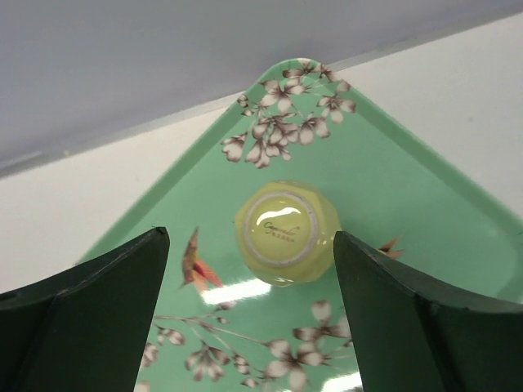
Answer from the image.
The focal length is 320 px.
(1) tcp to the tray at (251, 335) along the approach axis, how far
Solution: 11 mm
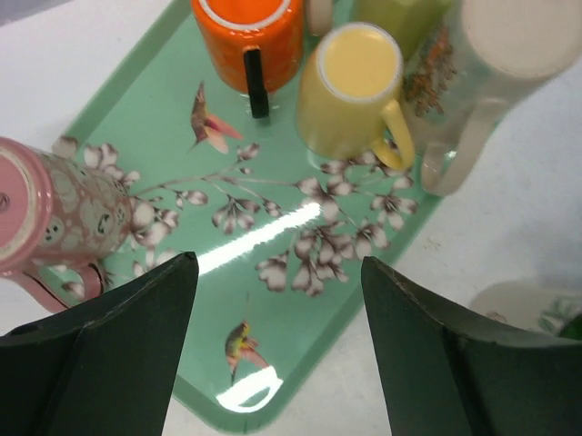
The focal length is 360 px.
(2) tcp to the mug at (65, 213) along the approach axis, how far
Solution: 69 mm
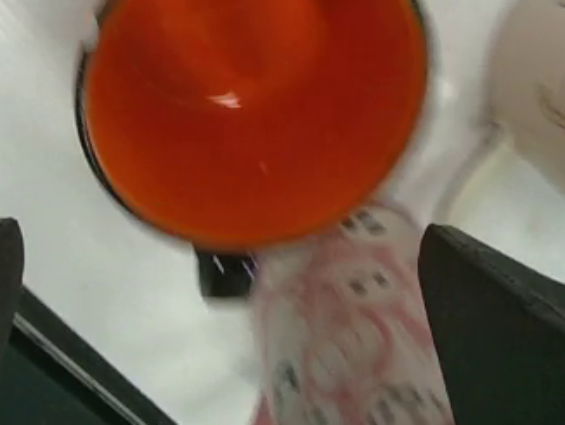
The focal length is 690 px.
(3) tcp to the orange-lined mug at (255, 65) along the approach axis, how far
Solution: 99 mm
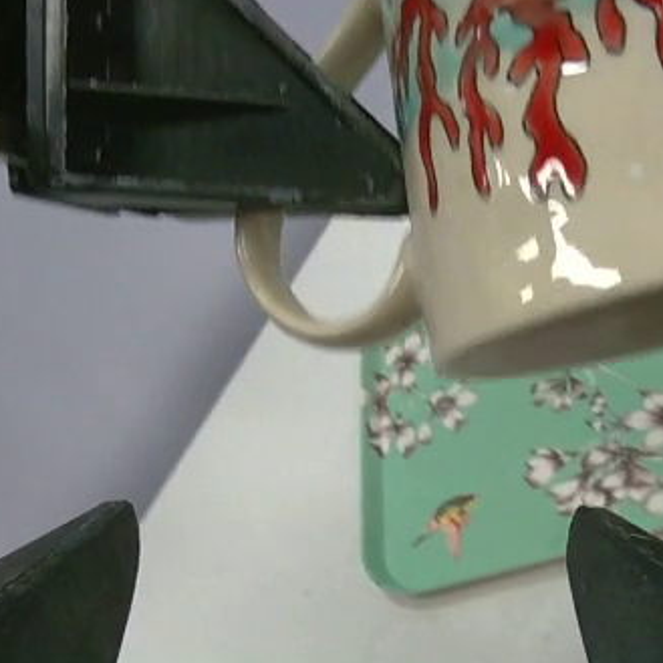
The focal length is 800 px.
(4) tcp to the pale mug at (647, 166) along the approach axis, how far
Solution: 31 mm
